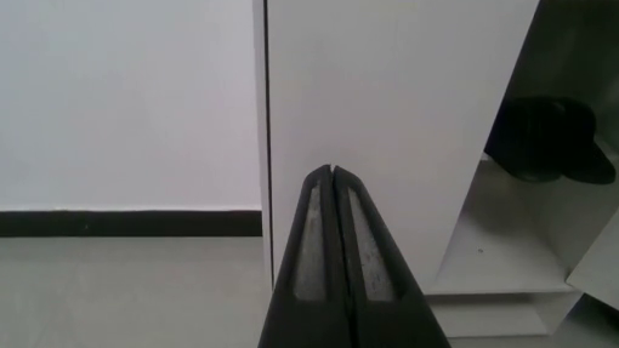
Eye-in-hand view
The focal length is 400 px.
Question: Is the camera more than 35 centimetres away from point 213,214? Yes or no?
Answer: yes

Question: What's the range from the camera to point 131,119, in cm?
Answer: The depth of point 131,119 is 74.9 centimetres.

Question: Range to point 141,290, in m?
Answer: The range from the camera to point 141,290 is 0.803 metres.

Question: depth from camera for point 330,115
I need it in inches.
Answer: The distance between the lens and point 330,115 is 17.3 inches.

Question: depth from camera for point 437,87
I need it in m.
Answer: The camera is separated from point 437,87 by 0.435 metres.

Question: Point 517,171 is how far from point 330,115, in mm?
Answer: The distance separating point 330,115 and point 517,171 is roughly 275 millimetres.

